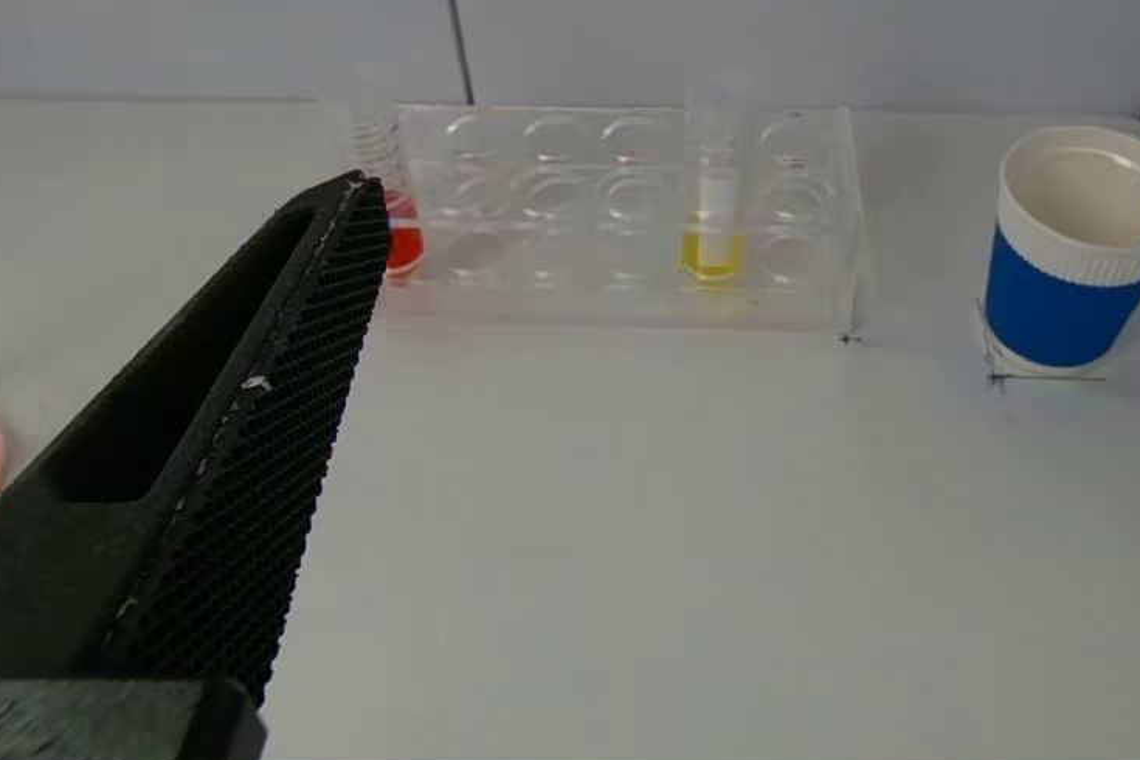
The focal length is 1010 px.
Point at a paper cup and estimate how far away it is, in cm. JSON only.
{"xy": [1074, 264], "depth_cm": 39.5}
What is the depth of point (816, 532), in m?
0.397
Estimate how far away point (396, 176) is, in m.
0.432
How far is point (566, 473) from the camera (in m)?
0.417
